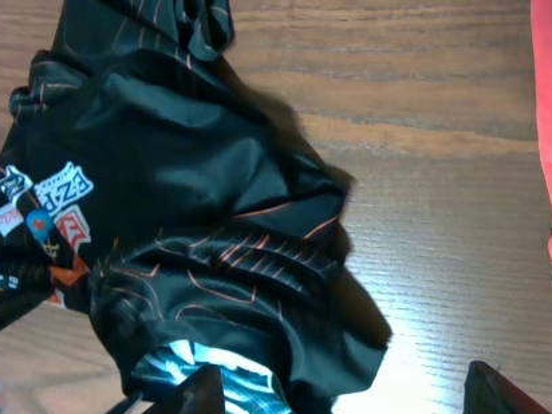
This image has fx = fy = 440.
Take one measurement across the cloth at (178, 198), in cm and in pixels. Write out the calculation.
True size ≈ 26.9 cm
Edges: (13, 91), (336, 300)
Size in the image = √((336 - 13)² + (300 - 91)²) = 385 px
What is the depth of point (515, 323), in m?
0.269
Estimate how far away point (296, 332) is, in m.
0.252
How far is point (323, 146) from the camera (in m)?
0.281
